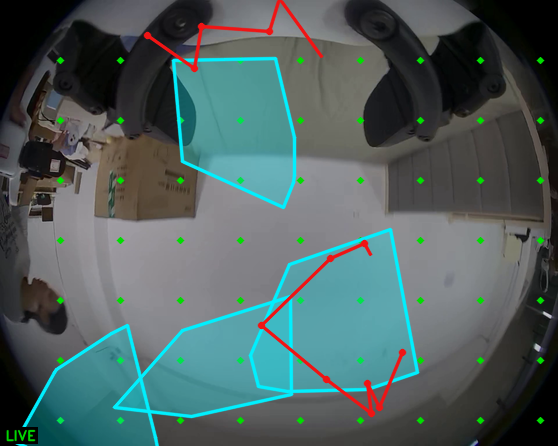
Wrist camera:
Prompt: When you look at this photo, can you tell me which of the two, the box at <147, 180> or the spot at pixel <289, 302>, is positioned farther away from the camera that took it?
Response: the spot at pixel <289, 302>

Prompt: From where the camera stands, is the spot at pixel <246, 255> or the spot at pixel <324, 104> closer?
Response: the spot at pixel <324, 104>

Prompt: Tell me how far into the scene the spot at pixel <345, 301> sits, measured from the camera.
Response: 120 centimetres

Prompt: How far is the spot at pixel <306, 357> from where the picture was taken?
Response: 124 centimetres

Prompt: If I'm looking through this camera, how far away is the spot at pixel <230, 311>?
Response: 125 centimetres

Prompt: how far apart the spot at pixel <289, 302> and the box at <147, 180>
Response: 128 centimetres

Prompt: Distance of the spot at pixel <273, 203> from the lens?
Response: 119 centimetres

